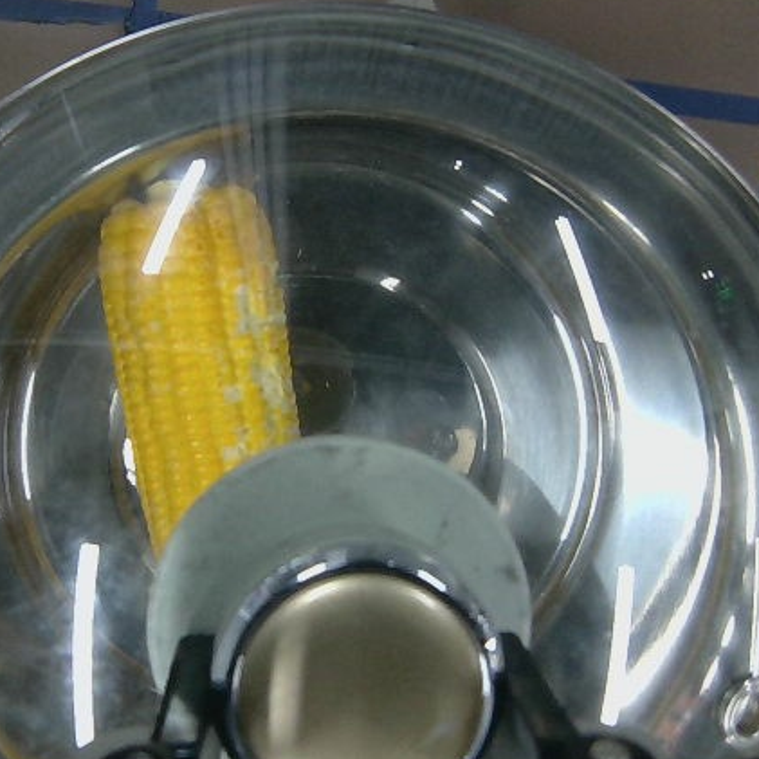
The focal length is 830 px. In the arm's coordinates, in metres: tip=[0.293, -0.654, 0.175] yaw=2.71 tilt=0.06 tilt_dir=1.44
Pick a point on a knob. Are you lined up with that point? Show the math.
Knob: at (356, 676)
Spot straight below the gripper: (348, 684)
Offset right in the image ~ 0.000 m
Offset up in the image ~ 0.013 m
Image right, in the arm's axes = (cos(yaw), sin(yaw)) = (cos(2.71), sin(2.71)) = (-0.908, 0.418)
Image up, in the arm's axes = (-sin(yaw), cos(yaw)) = (-0.418, -0.908)
Move = offset right * image right + offset up * image up = 0.000 * (-0.908, 0.418) + 0.013 * (-0.418, -0.908) = (-0.005, -0.012) m
New position = tip + move = (0.293, -0.654) + (-0.005, -0.012) = (0.288, -0.666) m
Distance to move = sqrt((-0.005)**2 + (-0.012)**2) = 0.013 m
Lined up (within 0.02 m)? 0.013 < 0.02, so yes
